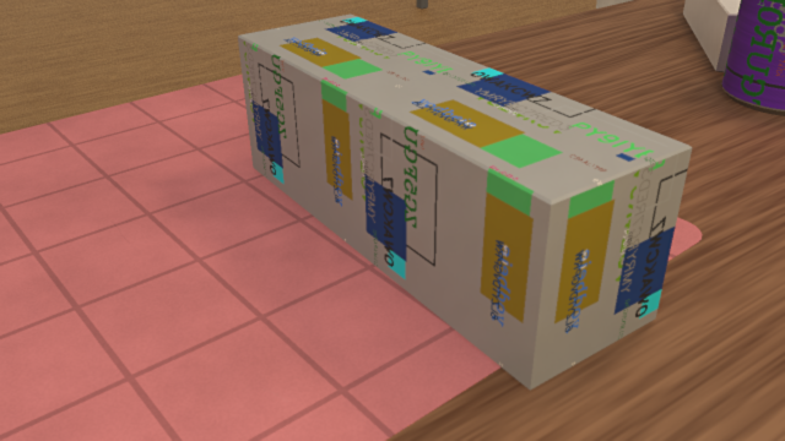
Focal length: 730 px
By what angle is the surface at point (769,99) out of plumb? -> 0 degrees
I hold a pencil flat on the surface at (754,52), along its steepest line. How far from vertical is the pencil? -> 0 degrees
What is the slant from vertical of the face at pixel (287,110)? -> 0 degrees
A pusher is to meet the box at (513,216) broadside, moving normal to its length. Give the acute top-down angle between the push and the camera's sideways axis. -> 35 degrees
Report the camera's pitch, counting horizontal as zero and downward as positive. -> 30 degrees
